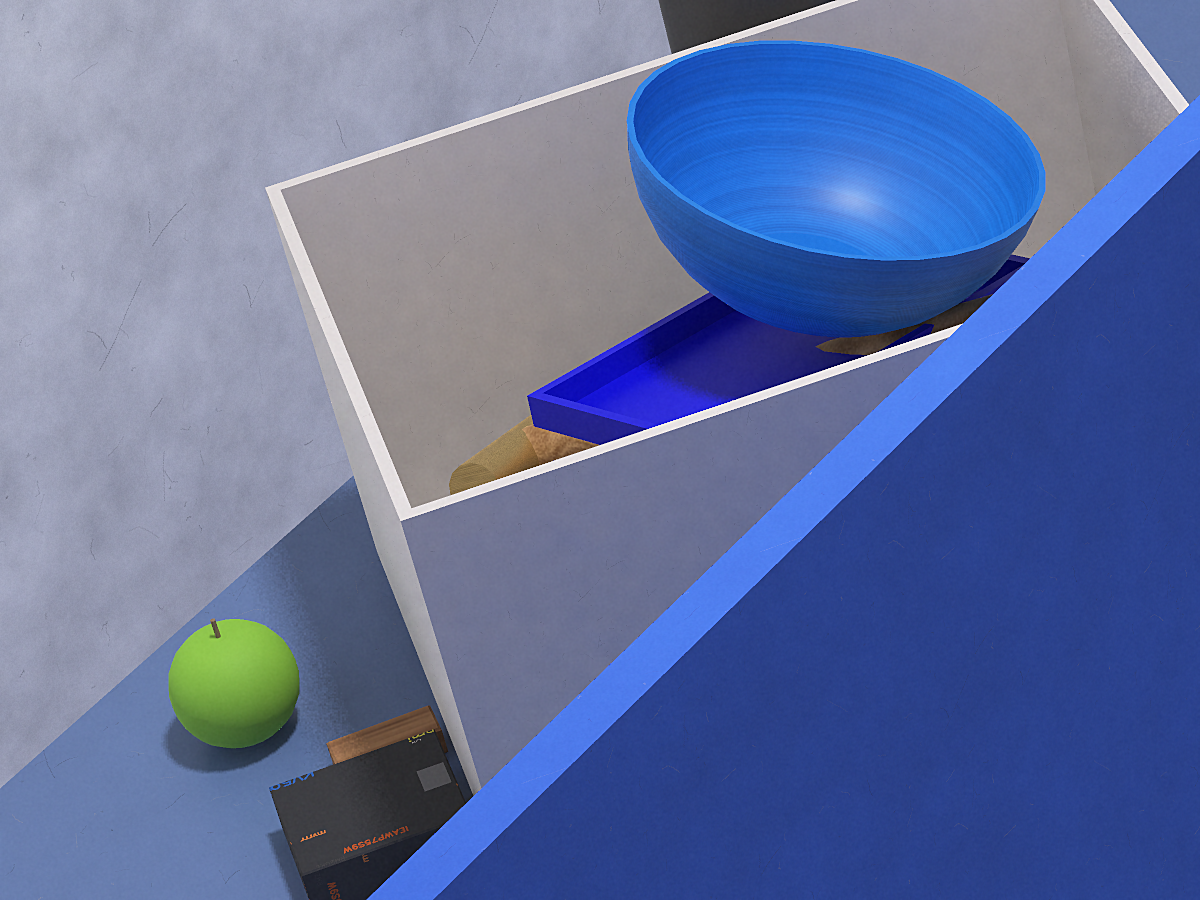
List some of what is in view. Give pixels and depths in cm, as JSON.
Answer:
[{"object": "box", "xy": [366, 815], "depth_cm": 219.4}]

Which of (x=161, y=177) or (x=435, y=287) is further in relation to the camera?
(x=161, y=177)

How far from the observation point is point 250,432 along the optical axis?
2937 mm

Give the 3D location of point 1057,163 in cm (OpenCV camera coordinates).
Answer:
(22.6, -14.2, 238.3)

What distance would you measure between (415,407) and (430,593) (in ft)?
1.025

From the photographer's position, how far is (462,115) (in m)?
3.023

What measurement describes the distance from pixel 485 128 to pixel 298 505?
2.403 feet

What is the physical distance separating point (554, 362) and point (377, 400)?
9.0 centimetres

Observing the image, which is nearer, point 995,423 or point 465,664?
point 995,423

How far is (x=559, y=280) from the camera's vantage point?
2346 mm

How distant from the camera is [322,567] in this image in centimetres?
240.9

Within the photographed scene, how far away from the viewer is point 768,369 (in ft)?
7.213

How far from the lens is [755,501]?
2080 mm

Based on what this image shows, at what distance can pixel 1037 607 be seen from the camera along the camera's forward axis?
170.9cm

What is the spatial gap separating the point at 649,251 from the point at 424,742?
0.927 feet

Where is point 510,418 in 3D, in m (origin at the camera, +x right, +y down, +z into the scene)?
(-0.044, -0.016, 2.380)

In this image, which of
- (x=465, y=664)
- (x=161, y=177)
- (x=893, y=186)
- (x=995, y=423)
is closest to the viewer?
(x=995, y=423)

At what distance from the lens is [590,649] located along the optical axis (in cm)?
209.9
